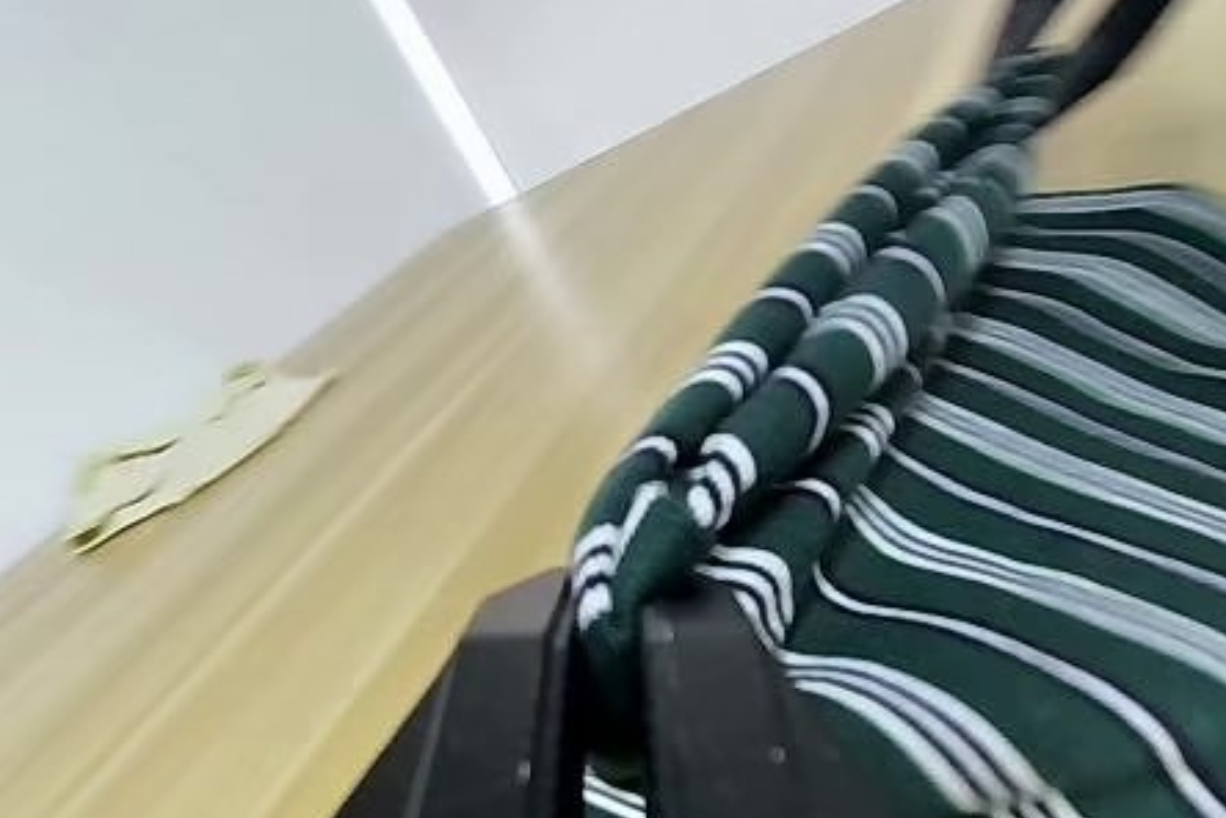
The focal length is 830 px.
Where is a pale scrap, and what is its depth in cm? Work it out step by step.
Position in the image: (202, 451)
Endpoints: (66, 525), (305, 376)
Span in pixels = √((305 - 66)² + (525 - 376)²) = 282 px
Physical span ≈ 21.9 cm
Depth = focal length · physical span / span in pixels = 830 · 21.9 / 282 = 64.5 cm
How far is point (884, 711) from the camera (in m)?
0.132
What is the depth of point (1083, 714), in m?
0.128
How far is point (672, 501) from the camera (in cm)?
9.7
